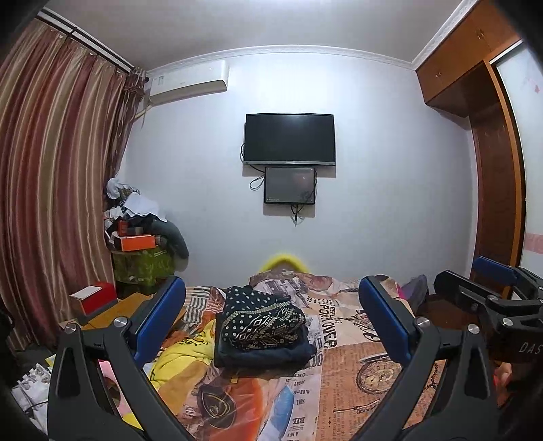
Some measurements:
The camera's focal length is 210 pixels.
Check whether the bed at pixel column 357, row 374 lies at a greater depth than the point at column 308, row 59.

no

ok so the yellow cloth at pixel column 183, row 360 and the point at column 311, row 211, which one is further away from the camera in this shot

the point at column 311, row 211

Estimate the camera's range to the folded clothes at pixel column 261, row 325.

0.45 m

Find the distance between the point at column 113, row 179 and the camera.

1.53 m

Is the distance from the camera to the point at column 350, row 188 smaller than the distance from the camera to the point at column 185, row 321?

no

